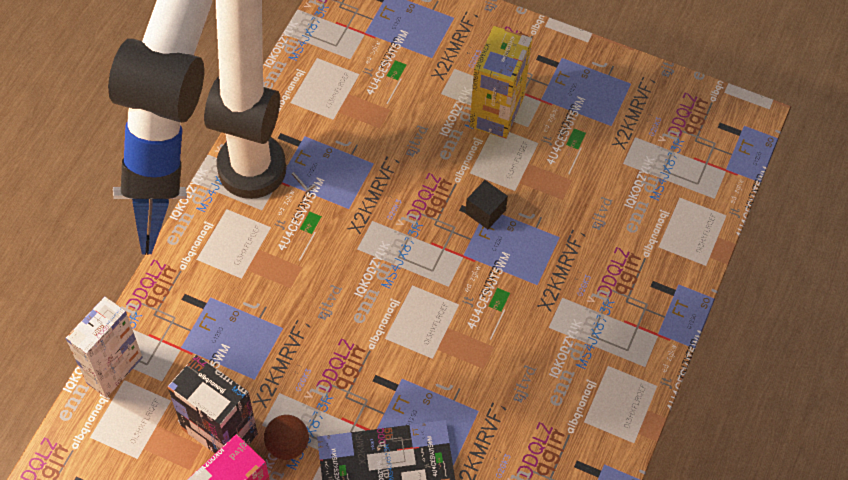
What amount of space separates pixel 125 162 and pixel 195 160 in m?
1.48

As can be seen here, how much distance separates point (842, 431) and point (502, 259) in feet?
3.62

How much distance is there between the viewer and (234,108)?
7.354ft

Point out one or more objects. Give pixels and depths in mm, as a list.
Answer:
- box [105, 347]: 2145 mm

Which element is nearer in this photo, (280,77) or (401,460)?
(401,460)

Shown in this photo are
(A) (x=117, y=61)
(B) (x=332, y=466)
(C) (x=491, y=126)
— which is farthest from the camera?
(C) (x=491, y=126)

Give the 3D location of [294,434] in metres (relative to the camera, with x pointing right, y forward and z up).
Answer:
(-0.190, 2.158, -0.285)

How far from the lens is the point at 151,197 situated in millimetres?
1949

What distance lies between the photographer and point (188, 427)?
7.177 ft

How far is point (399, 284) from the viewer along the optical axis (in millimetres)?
2350

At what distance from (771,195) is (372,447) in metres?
1.51

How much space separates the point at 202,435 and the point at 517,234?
23.90 inches

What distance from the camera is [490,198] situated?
237.5cm

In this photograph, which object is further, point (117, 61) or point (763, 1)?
point (763, 1)

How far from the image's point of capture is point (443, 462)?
7.204ft

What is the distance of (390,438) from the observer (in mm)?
2213

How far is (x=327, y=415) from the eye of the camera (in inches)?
88.21

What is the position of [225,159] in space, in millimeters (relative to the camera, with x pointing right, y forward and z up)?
(-325, 2416, 132)
